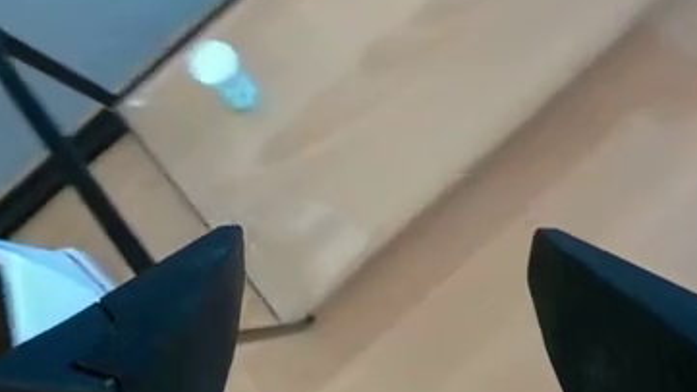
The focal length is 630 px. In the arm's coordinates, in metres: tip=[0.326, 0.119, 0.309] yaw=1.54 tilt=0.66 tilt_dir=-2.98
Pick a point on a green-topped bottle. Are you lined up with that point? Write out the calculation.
Green-topped bottle: at (221, 72)
Going straight down, the gripper lands at: (418, 326)
Error right in the image ≈ -0.106 m
Error up in the image ≈ 0.141 m
Image right, in the arm's axes = (cos(yaw), sin(yaw)) = (cos(1.54), sin(1.54)) = (0.031, 1.000)
Image up, in the arm's axes = (-sin(yaw), cos(yaw)) = (-1.000, 0.031)
Move = error right * image right + error up * image up = -0.106 * (0.031, 1.000) + 0.141 * (-1.000, 0.031) = (-0.144, -0.102) m
New position = tip + move = (0.326, 0.119) + (-0.144, -0.102) = (0.182, 0.017) m
Length of the move = sqrt((-0.144)^2 + (-0.102)^2) = 0.176 m
Lined up (within 0.02 m)? 0.176 >= 0.02, so no
